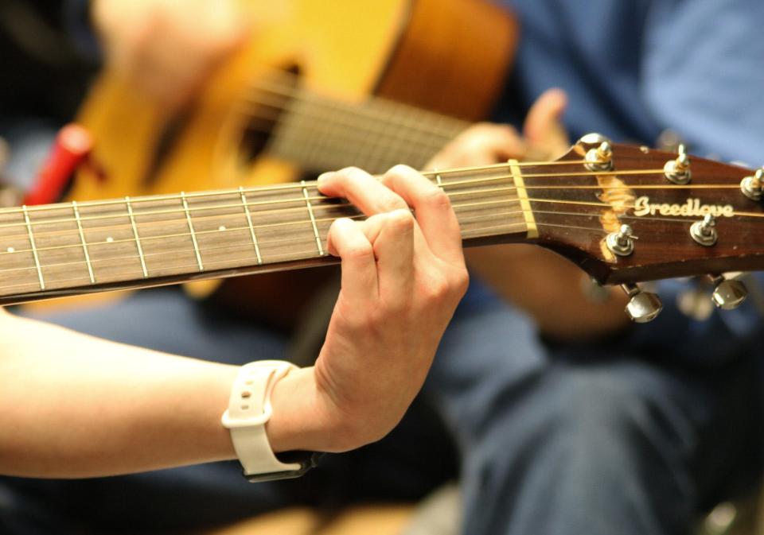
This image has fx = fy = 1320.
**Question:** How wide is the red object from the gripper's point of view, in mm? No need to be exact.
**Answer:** about 26 mm

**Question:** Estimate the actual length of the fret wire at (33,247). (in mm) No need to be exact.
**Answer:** about 48 mm

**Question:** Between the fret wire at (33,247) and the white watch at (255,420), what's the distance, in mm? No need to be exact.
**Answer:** about 156 mm

